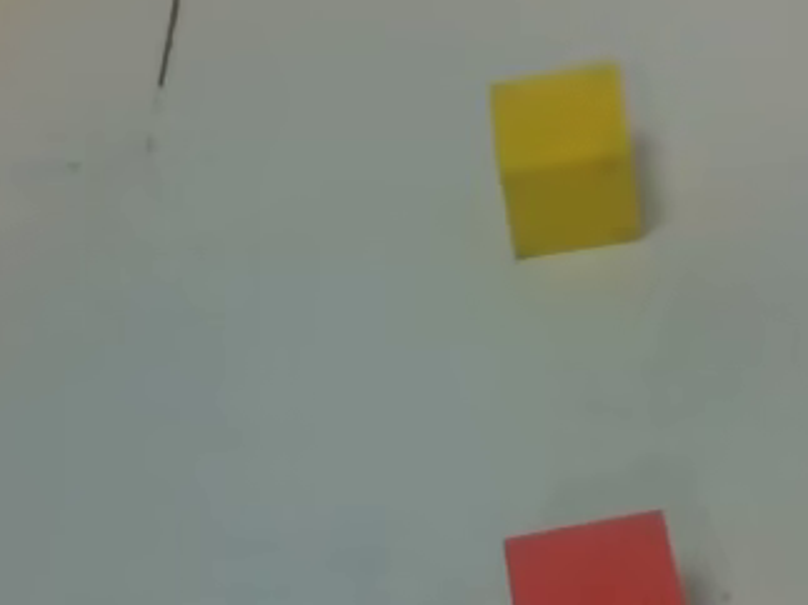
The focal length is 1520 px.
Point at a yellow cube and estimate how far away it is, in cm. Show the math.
Position in the image: (566, 151)
Edges: (551, 75), (582, 247)
Apparent span = sqrt((582 - 551)**2 + (247 - 75)**2) = 175 px
Physical span ~ 5.4 cm
Distance from the camera = focal length * physical span / apparent span = 1520 * 5.4 / 175 = 46.9 cm
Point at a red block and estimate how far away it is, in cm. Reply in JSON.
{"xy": [599, 601], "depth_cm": 36.9}
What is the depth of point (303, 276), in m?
0.50
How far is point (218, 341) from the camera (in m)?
0.49
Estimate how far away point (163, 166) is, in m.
0.54
